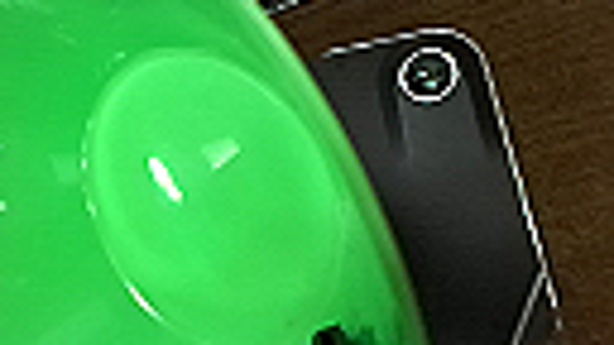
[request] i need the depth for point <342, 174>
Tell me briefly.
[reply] Looking through the camera, point <342, 174> is about 3.8 inches away.
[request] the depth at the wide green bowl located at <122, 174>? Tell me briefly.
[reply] The wide green bowl located at <122, 174> has a depth from the camera of 7.0 inches.
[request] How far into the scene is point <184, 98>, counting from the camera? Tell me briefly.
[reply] Along the camera's viewing axis, point <184, 98> is 6.5 inches out.
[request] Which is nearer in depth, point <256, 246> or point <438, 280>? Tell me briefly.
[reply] Of point <256, 246> and point <438, 280>, the one in front from the camera's view is point <256, 246>.
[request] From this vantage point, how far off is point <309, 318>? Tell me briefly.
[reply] Looking through the camera, point <309, 318> is about 6.3 inches away.
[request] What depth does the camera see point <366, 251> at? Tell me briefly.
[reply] From the viewpoint of this photo, point <366, 251> is 4.6 inches away.
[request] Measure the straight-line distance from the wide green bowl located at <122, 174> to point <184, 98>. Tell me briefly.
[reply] From the wide green bowl located at <122, 174> to point <184, 98> it is 1.7 inches.
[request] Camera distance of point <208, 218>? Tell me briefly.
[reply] The depth of point <208, 218> is 6.7 inches.
